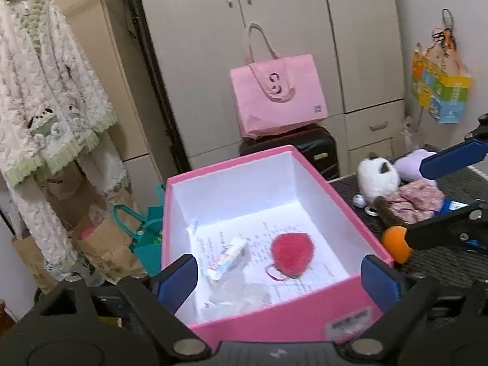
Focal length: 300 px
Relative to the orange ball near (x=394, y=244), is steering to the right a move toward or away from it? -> Toward
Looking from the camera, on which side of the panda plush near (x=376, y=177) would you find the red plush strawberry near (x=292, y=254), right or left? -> Left
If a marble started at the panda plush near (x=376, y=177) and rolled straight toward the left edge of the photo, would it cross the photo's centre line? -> Yes
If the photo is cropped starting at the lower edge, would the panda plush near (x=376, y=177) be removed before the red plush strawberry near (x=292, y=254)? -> No
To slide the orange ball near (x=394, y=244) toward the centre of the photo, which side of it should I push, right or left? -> Right
